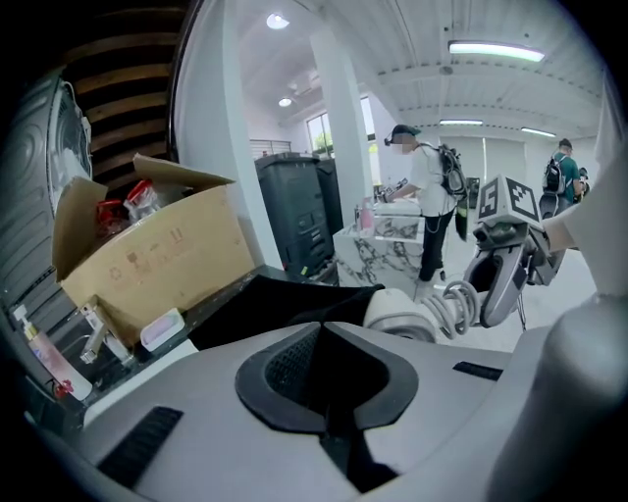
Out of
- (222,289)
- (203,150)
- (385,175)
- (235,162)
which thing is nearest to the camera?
(222,289)

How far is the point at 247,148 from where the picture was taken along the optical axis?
588 millimetres

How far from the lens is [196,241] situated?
318 mm

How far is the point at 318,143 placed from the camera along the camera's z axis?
17.228 ft

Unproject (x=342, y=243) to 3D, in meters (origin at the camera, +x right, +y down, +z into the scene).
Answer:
(0.134, -0.031, 0.808)

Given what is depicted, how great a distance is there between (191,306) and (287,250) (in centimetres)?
72.3

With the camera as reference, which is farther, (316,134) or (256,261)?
(316,134)

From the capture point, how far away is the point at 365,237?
710 mm

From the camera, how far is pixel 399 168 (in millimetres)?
4138

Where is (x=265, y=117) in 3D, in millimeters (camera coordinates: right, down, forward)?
(-2198, -5473, 4729)

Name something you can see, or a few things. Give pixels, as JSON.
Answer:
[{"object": "cloth bag", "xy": [284, 305]}, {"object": "cardboard box", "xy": [148, 249]}]

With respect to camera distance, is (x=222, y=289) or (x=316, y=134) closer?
(x=222, y=289)

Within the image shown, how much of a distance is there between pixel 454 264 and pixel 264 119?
7516mm

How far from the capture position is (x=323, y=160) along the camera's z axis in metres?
1.302

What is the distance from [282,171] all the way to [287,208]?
24.6cm

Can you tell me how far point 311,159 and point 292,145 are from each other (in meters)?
5.968

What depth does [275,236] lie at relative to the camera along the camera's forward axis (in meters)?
1.004

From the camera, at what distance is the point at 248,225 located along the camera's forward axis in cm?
70.3
